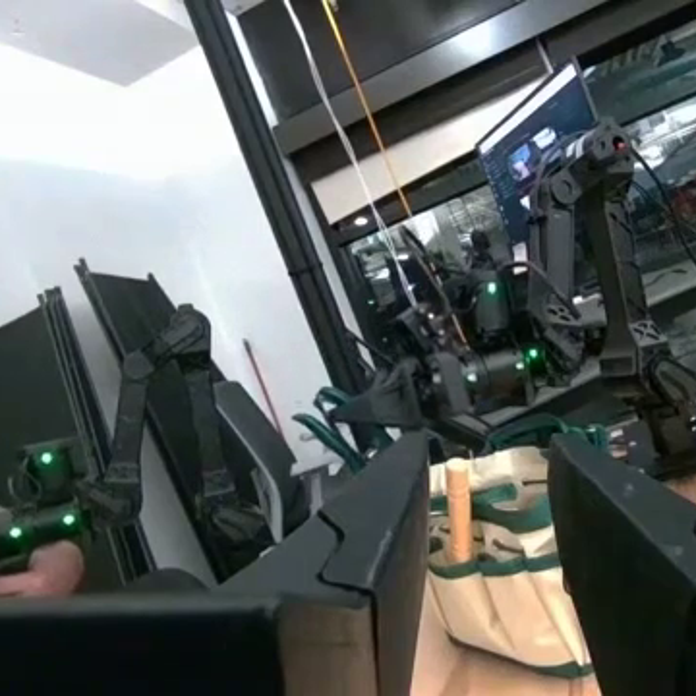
Q: Homework: in the wrist camera image, how far above or below the gripper axis is the wooden handle at (x=459, y=511)?
A: Down 0.222m
Q: How far past the fingertips, in the pointing direction, is the wooden handle at (x=459, y=511)?
A: ~0.301m
